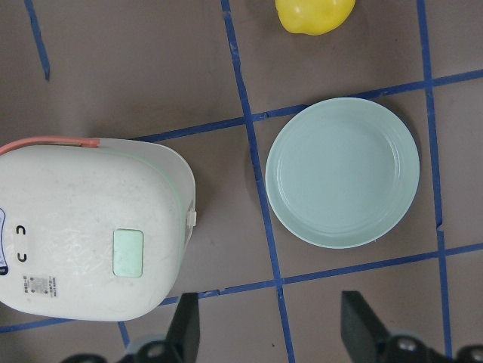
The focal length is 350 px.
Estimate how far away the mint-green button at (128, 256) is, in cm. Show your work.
Actual size ≈ 4.4 cm
Opposite edges: (128, 230), (128, 277)
Size in pixels = 277 − 230 = 47 px
Distance from the camera = focal length × actual size ÷ size in pixels = 350 × 4.4 ÷ 47 = 32.8 cm
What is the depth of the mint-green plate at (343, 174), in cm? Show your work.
Actual size ≈ 20.5 cm
Opposite edges: (266, 172), (419, 172)
Size in pixels = 419 − 266 = 153 px
Distance from the camera = focal length × actual size ÷ size in pixels = 350 × 20.5 ÷ 153 = 46.9 cm
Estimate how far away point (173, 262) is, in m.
0.329
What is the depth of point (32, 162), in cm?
30.1
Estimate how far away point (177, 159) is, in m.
0.426
